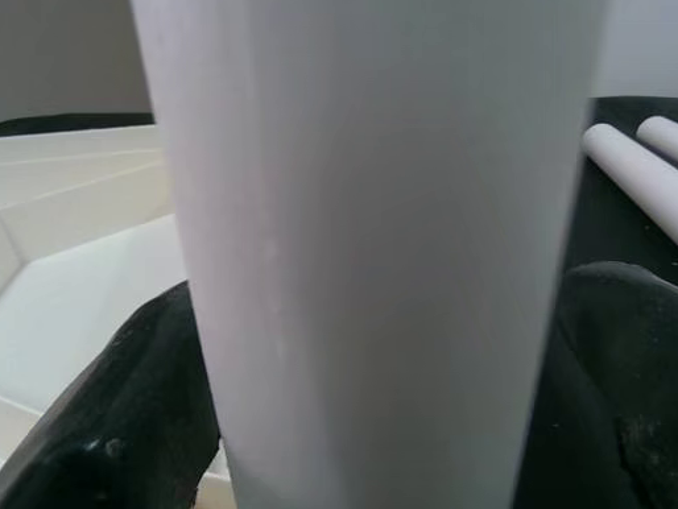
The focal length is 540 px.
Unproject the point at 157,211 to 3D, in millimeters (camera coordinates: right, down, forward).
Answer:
(-105, -25, 316)

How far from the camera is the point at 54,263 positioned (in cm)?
28.6

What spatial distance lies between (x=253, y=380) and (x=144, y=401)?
0.042 feet

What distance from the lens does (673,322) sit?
6.8 cm

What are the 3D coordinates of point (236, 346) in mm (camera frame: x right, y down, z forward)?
(-12, 11, 63)

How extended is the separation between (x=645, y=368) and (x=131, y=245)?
0.272 m

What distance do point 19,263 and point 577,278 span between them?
0.284 meters

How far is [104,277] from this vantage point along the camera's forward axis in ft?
0.883

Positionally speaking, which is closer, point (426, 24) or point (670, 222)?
point (426, 24)

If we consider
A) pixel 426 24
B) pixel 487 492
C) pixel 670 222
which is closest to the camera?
pixel 426 24

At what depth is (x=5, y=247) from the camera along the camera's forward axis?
0.924ft

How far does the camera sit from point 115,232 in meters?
0.306

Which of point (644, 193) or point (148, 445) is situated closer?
point (148, 445)

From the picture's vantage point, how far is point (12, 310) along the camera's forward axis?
0.829ft

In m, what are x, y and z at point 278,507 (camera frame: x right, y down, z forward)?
(-0.007, 0.032, 0.068)

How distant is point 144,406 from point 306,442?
0.019 meters

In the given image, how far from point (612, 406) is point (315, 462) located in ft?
0.142

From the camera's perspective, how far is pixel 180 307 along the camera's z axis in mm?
73

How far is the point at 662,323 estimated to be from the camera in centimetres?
6.8

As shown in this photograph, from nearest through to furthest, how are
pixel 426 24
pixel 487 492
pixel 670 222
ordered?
pixel 426 24
pixel 487 492
pixel 670 222

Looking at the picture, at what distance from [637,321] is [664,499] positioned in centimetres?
2.2

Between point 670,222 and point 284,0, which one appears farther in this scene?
point 670,222

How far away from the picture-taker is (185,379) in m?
0.067
